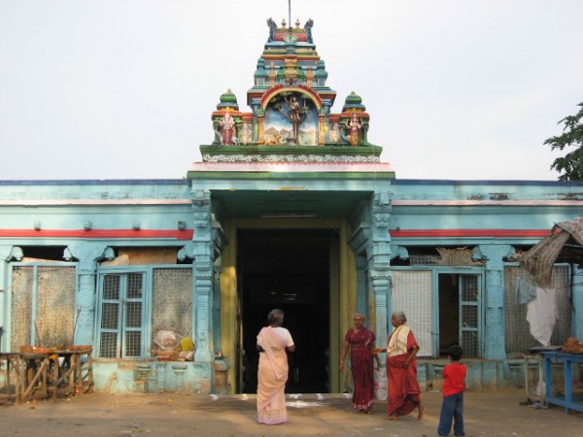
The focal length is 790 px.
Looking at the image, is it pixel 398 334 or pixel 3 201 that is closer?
pixel 398 334

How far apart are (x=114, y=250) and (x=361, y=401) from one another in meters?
6.15

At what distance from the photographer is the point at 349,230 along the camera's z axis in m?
16.5

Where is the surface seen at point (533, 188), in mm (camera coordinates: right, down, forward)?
(4664, -570, 15133)

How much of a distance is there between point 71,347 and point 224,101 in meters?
5.30

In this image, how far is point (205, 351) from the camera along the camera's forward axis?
548 inches

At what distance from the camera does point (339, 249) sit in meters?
17.3

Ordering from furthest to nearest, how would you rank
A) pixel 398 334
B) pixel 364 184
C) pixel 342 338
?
1. pixel 342 338
2. pixel 364 184
3. pixel 398 334

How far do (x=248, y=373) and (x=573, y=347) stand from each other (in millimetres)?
11854

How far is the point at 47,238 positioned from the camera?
14.8 m

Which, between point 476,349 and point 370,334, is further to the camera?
point 476,349

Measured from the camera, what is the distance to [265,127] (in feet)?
48.0

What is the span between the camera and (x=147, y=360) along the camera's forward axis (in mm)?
14367

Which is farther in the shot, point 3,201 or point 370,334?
point 3,201

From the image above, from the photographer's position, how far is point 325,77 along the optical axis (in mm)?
15781

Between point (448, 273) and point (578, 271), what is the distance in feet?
8.36

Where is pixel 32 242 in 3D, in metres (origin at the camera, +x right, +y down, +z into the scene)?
(-4.86, 0.45, 14.77)

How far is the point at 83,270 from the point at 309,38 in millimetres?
6677

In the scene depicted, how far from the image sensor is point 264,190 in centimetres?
1352

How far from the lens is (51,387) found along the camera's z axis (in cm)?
1260

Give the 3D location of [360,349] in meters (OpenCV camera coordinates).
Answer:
(0.97, 1.85, 11.16)

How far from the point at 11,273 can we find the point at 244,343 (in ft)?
38.9

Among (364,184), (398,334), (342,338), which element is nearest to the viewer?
(398,334)
